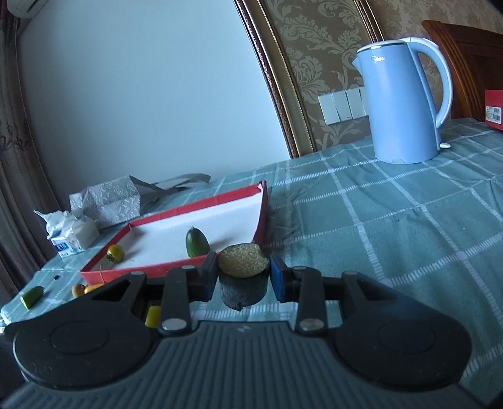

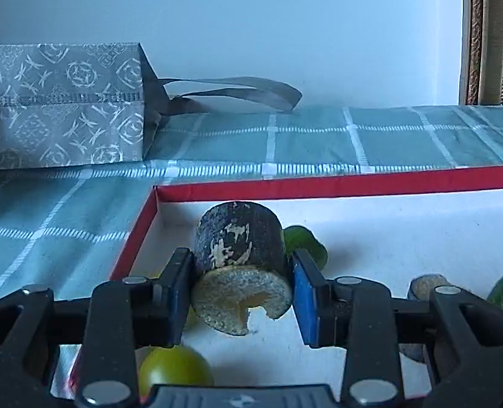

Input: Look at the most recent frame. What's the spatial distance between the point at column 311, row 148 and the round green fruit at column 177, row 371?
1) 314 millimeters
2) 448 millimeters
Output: 1
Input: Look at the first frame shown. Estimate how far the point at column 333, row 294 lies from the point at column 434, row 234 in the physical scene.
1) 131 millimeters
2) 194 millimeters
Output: 2
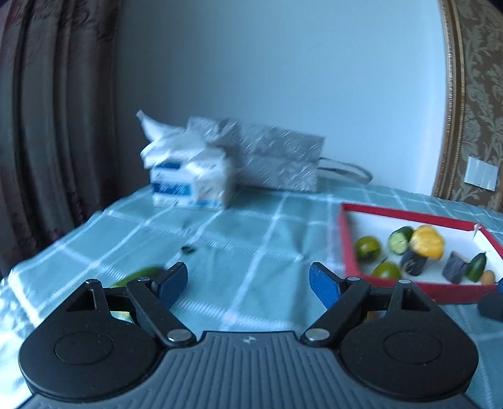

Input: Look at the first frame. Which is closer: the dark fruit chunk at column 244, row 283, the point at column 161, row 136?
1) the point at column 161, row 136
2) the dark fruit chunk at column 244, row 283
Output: 2
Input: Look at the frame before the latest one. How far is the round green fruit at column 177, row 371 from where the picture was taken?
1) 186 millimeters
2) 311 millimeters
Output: 1
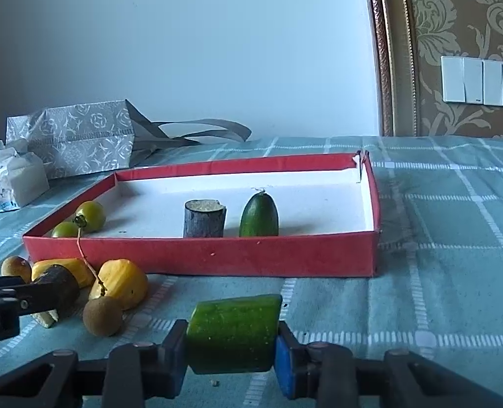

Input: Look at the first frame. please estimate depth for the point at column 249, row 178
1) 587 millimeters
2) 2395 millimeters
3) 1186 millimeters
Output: 1
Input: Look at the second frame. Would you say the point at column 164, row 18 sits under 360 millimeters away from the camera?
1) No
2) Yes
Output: 1
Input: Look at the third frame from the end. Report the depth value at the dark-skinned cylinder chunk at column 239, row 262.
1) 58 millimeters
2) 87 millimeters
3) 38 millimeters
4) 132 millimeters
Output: 4
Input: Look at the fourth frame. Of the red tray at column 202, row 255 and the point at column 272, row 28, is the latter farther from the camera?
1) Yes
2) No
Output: 1
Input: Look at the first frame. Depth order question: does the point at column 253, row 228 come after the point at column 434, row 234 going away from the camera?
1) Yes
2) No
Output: 1
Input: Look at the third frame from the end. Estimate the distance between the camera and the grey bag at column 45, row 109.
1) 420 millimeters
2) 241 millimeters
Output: 1
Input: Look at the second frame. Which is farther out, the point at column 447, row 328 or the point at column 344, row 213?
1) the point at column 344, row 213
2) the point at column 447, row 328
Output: 1
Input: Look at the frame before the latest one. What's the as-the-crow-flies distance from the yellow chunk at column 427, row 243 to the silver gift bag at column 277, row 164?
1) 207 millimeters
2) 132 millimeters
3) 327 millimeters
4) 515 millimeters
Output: 3
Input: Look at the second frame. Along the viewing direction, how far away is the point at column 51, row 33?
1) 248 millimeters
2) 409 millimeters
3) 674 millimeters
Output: 3
